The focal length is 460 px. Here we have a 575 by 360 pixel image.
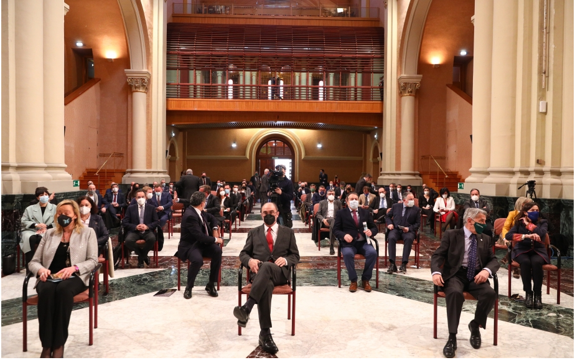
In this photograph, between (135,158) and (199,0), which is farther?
(199,0)

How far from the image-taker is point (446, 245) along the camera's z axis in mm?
3963

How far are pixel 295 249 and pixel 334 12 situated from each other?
18224mm

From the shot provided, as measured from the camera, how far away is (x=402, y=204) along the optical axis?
673cm

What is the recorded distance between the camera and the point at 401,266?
260 inches

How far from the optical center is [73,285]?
3504mm

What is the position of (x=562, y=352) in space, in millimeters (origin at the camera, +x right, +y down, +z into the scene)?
(2120, 1328, 3572)

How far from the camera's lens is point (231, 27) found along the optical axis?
1834cm

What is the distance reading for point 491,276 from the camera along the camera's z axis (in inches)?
154

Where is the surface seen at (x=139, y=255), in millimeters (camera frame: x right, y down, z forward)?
(-2047, 1038, 6410)

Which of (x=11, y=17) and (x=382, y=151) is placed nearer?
(x=11, y=17)

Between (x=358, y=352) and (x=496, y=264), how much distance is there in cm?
140

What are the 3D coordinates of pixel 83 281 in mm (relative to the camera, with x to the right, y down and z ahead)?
(-1602, 792, 3627)

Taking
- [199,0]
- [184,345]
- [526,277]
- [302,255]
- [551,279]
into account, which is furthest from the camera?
[199,0]

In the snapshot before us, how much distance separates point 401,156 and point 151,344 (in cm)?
1350

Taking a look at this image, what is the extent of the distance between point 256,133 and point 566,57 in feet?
59.0

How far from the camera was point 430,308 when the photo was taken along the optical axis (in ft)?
15.4

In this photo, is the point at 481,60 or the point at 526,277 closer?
the point at 526,277

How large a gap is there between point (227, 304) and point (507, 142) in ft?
18.6

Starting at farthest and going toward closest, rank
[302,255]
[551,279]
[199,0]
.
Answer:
[199,0] > [302,255] > [551,279]

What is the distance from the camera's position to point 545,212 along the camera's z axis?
710 cm

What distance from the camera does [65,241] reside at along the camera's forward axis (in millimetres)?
3674

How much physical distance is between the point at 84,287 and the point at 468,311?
3.62 metres
